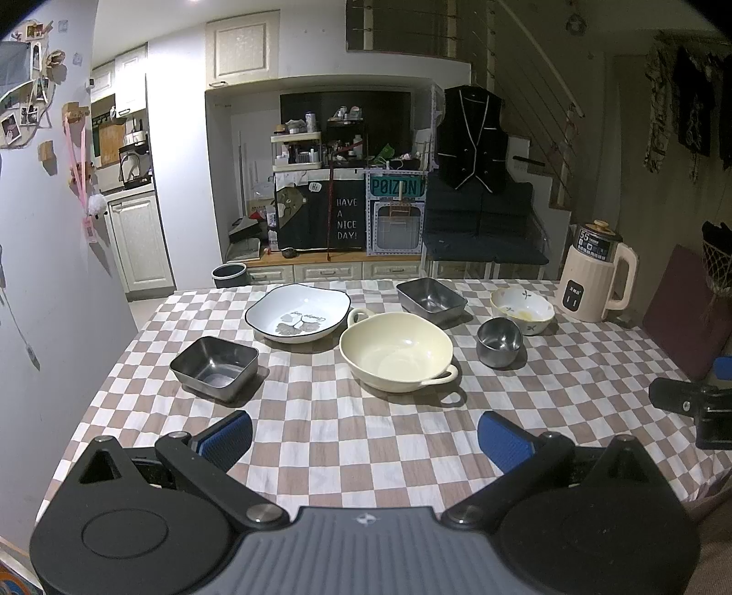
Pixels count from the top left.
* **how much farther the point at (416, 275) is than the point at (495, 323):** 1.77 m.
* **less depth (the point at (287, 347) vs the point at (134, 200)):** The point at (287, 347).
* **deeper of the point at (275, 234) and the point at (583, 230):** The point at (275, 234).
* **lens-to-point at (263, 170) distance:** 2.31 m.
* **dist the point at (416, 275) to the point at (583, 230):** 1.77 m.
